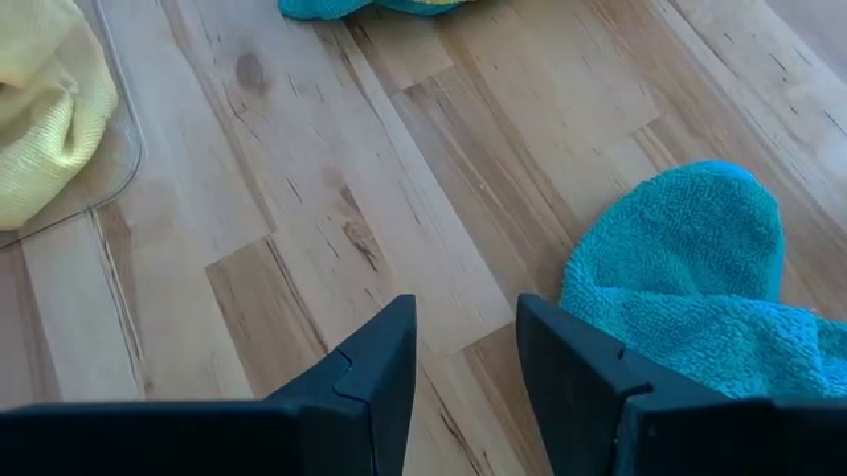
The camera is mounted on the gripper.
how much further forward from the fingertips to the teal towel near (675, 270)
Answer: approx. 0.093 metres
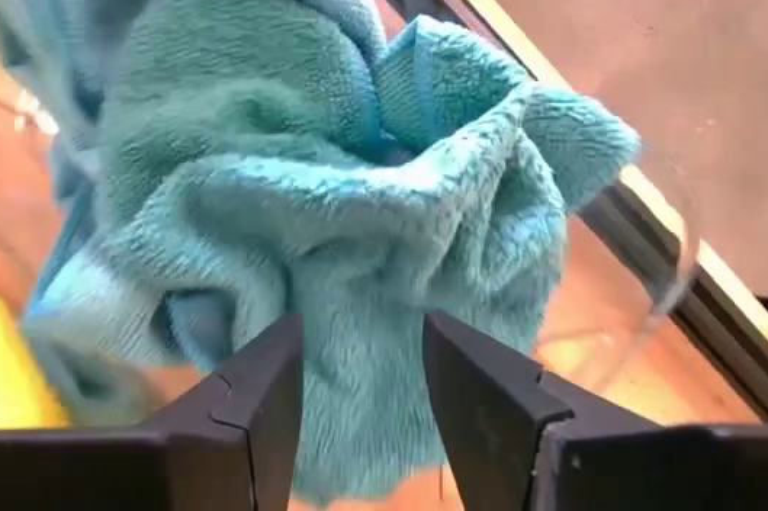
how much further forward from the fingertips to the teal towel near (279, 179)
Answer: approx. 0.025 metres
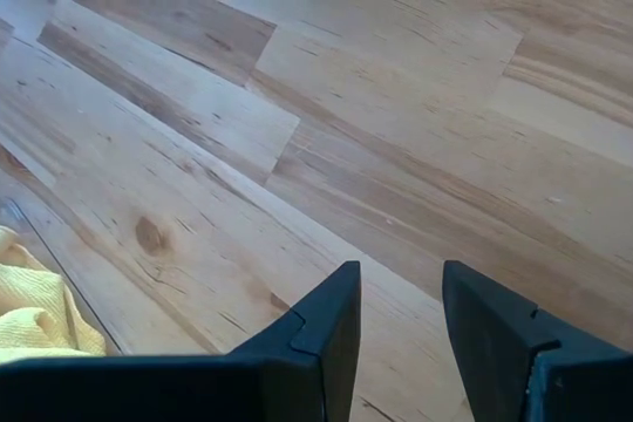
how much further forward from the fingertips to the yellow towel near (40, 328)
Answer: approx. 0.076 metres
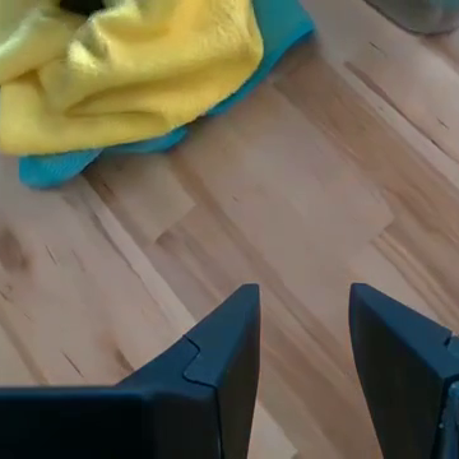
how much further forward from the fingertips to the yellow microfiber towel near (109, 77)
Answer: approx. 0.116 metres
